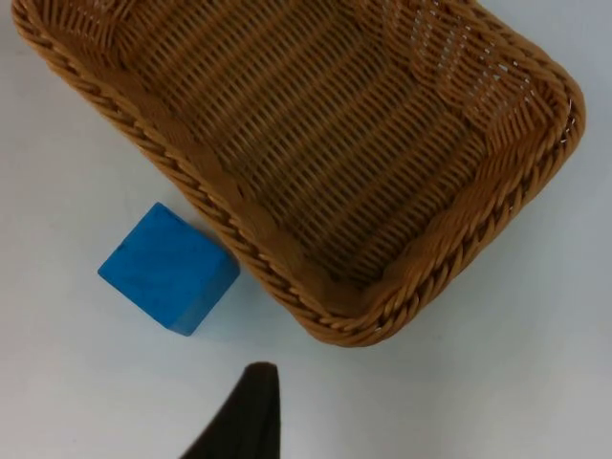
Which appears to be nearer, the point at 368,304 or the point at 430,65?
the point at 368,304

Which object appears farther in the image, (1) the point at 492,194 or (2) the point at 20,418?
(2) the point at 20,418

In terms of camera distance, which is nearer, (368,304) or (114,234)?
(368,304)

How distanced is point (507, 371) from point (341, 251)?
0.115 m

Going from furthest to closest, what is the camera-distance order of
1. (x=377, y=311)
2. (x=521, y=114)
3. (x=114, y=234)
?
(x=114, y=234), (x=521, y=114), (x=377, y=311)

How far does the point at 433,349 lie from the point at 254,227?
0.126 m

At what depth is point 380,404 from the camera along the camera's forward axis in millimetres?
329

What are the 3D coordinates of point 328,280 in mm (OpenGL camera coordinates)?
(13, -19, -325)

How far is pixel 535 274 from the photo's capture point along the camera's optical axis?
13.50 inches

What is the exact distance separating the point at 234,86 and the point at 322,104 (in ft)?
0.184

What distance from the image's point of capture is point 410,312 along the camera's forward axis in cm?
27.9

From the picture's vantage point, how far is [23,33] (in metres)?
0.327

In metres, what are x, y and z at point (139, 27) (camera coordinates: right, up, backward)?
(-0.106, 0.140, -0.376)

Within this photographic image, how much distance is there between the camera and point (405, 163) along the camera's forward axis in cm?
35.1

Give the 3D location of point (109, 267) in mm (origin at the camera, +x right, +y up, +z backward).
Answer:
(-101, -11, -304)

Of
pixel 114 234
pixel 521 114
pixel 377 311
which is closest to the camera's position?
pixel 377 311

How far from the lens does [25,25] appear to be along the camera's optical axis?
0.327m

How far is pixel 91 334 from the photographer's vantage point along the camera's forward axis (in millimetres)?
345

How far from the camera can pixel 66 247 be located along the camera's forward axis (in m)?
0.358

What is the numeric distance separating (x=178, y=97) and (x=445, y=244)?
189mm

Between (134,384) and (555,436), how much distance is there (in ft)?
0.777

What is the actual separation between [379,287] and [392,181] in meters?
0.073

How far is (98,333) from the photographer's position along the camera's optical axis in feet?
1.133
